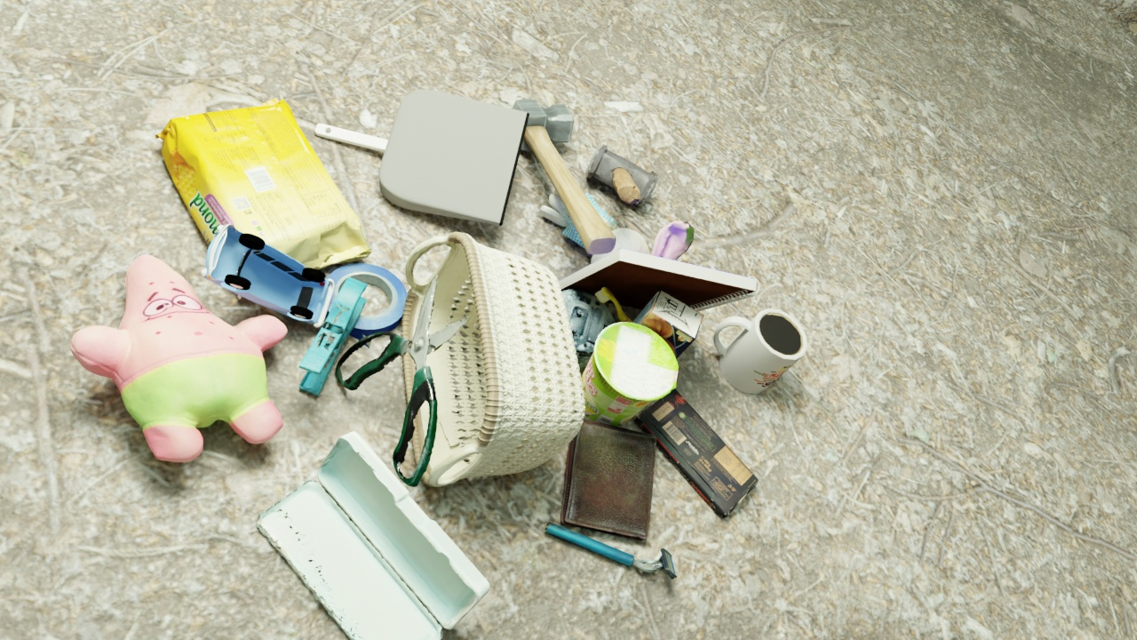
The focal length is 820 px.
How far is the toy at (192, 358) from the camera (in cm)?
77.4
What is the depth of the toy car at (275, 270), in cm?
82.2
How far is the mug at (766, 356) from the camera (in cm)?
103.8
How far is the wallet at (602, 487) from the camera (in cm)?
89.1
